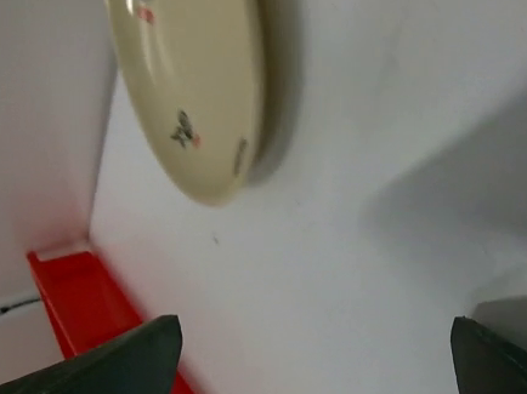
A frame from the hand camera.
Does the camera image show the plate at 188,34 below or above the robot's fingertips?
Above
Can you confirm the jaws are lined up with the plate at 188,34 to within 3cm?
No
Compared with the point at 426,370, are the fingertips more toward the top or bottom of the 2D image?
Top
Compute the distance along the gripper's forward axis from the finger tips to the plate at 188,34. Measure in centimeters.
14.6cm
